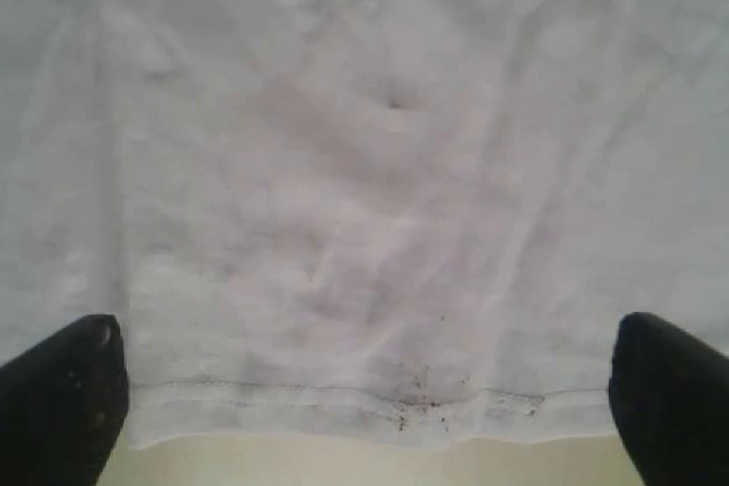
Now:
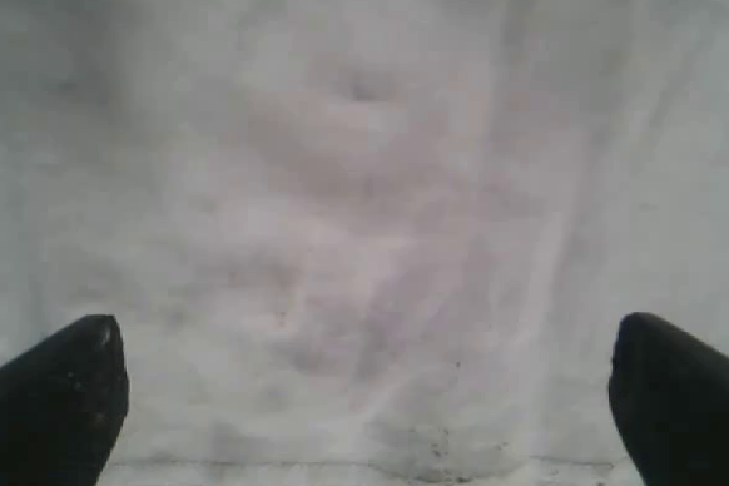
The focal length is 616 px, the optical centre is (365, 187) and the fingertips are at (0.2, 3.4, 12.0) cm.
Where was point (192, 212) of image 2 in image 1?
[249, 187]
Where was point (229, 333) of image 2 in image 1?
[267, 285]
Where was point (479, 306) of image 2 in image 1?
[462, 274]
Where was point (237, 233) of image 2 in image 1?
[283, 206]
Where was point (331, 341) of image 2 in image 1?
[346, 295]
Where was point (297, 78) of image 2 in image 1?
[345, 85]
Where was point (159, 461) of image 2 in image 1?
[200, 381]
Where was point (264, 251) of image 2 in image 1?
[302, 221]
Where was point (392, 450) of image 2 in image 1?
[384, 379]
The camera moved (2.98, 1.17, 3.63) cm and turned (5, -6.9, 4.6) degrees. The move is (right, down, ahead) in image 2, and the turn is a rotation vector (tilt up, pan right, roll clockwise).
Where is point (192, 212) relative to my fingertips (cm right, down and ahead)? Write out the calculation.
In image 1: (249, 187)
Lens distortion: small
Without the rotation = (249, 187) rotated by (-5, 6.9, -4.6) degrees = (327, 247)
Parallax in x = 327 - 192 = 135 px
Pixels from centre = 327 - 365 = -38 px
Depth = (focal length · move right - pixels from centre · move ahead) / parallax = (616 · 2.98 - (-38) · 3.63) / 135 = (1835.68 - (-137.94)) / 135 = 1973.62 / 135 = 14.6 cm
Right of the camera = (x - centre x) · depth / focal length = (192 - 365) · 14.6 / 616 = -4.1 cm
Down from the camera = (y - centre y) · depth / focal length = (212 - 187) · 14.6 / 616 = 0.6 cm
Offset = (right, down, depth) - fingertips = (-4.1, 0.6, 14.6) - (0.2, 3.4, 12.0) = (-4.3, -2.8, 2.6) cm
If I closed now, would that point be between the fingertips? no
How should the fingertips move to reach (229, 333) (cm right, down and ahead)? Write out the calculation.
In image 1: (267, 285)
Lens distortion: small
Without the rotation = (267, 285) rotated by (-5, 6.9, -4.6) degrees = (351, 344)
Parallax in x = 351 - 229 = 122 px
Pixels from centre = 351 - 365 = -14 px
Depth = (focal length · move right - pixels from centre · move ahead) / parallax = (616 · 2.98 - (-14) · 3.63) / 122 = (1835.68 - (-50.82)) / 122 = 1886.5 / 122 = 15.5 cm
Right of the camera = (x - centre x) · depth / focal length = (229 - 365) · 15.5 / 616 = -3.4 cm
Down from the camera = (y - centre y) · depth / focal length = (333 - 187) · 15.5 / 616 = 3.7 cm
Offset = (right, down, depth) - fingertips = (-3.4, 3.7, 15.5) - (0.2, 3.4, 12.0) = (-3.6, 0.3, 3.5) cm
If I closed now, would that point be between the fingertips? no
